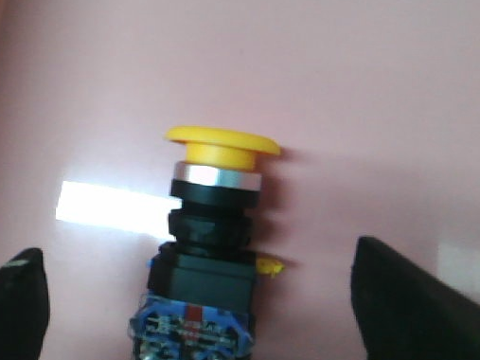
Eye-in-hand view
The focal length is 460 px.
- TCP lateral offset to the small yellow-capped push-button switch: Right by 0.6 cm
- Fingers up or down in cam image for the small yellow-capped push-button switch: Up
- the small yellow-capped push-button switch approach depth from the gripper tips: 2.9 cm
